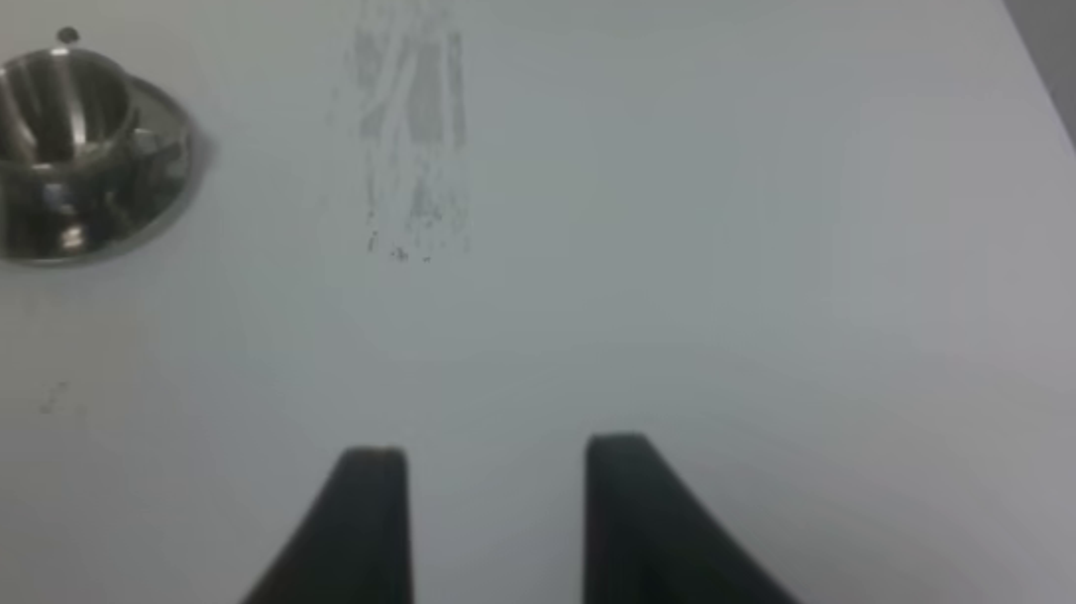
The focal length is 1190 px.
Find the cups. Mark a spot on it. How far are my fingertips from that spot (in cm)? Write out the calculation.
Where the fingertips would meet: pixel (484, 506), depth ~ 12.0 cm
Cups: pixel (54, 113), depth ~ 43.9 cm
Ahead = object depth - fingertip depth = 43.9 - 12.0 = 31.9 cm
Right of the fingertips ~ -14.5 cm
Down from the fingertips ~ -6.2 cm
Distance = sqrt(ahead**2 + right**2 + down**2) = sqrt(31.9**2 + (-14.5)**2 + (-6.2)**2) = 35.6 cm
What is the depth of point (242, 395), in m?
0.40
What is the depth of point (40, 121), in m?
0.44
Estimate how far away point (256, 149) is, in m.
0.47
